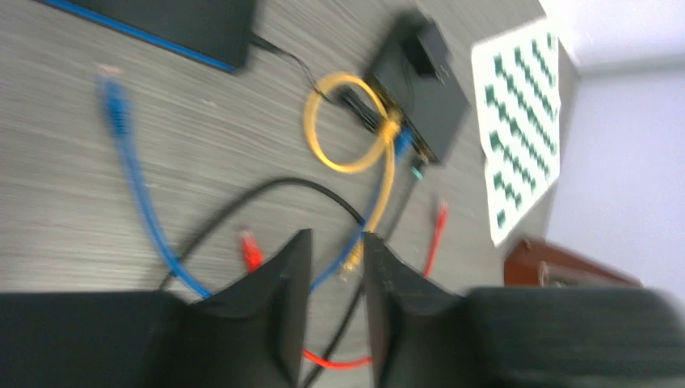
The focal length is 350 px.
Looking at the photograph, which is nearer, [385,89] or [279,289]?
[279,289]

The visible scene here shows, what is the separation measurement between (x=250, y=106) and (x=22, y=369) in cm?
27.3

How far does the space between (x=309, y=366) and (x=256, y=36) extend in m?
0.31

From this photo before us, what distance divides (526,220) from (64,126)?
0.75m

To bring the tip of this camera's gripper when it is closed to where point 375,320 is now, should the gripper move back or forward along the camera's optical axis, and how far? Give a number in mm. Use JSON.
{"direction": "back", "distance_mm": 58}

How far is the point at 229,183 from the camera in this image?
0.915ft

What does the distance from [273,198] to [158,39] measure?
0.482 ft

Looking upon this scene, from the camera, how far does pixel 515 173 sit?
0.65 metres

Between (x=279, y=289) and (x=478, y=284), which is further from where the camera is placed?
(x=478, y=284)

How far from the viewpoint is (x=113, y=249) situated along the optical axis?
0.756ft

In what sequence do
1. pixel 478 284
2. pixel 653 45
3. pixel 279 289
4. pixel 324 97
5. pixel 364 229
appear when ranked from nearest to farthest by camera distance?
pixel 279 289 → pixel 324 97 → pixel 364 229 → pixel 478 284 → pixel 653 45

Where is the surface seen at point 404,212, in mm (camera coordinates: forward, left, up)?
(436, -77, -23)

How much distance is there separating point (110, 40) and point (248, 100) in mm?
98

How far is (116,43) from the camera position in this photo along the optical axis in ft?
0.72

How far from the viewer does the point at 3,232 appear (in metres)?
0.19

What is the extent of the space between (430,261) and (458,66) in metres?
0.27

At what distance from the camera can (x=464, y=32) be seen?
0.48 meters

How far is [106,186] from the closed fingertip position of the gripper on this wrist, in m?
0.17

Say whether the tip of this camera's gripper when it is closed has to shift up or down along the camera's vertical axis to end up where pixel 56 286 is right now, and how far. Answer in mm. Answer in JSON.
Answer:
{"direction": "down", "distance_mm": 38}

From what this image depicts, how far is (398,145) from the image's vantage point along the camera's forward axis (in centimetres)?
39.7

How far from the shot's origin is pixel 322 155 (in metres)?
0.33

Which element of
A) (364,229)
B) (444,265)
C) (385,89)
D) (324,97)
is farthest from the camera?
(444,265)

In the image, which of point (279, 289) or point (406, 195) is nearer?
point (279, 289)

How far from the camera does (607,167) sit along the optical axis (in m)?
0.78

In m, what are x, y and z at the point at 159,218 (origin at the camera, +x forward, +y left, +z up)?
(0.247, 0.130, -0.017)

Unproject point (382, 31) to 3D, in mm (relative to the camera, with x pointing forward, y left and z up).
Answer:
(374, -43, 176)

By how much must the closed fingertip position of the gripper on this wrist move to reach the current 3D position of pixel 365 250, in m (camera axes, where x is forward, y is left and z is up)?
(-0.028, -0.011, -0.001)
